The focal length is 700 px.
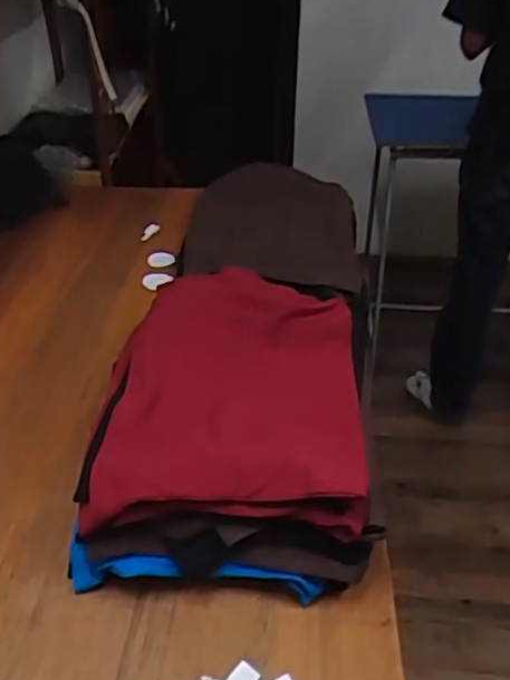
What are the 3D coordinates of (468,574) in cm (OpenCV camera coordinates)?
(53.8, 59.5, 178.9)

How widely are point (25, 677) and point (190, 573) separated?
20.6 cm

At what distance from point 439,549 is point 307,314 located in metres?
1.018

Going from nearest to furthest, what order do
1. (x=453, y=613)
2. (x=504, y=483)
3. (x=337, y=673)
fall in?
(x=337, y=673)
(x=453, y=613)
(x=504, y=483)

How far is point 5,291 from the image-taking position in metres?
1.279

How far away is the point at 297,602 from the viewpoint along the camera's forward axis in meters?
0.803

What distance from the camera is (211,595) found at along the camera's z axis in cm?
80.4

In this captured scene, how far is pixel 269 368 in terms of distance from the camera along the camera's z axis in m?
1.003

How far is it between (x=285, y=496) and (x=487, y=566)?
126.2 centimetres

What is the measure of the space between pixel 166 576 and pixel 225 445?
0.542 ft

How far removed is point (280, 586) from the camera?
2.640ft

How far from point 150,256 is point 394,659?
920 millimetres

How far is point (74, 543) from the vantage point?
2.664 ft

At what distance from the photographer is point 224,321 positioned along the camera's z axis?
1.061m

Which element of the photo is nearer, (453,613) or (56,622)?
(56,622)

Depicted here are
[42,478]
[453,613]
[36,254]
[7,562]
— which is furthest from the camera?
[453,613]

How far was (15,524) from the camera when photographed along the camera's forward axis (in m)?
0.874

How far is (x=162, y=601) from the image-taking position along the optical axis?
79.5 centimetres

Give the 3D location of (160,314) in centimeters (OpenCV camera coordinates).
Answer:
(-14.4, -3.8, 106.5)

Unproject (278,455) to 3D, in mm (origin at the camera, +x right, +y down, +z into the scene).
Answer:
(27, 134, 815)

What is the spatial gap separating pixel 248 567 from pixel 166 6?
5.435 ft

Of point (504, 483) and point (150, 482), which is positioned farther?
point (504, 483)

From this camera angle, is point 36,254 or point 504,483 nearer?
point 36,254
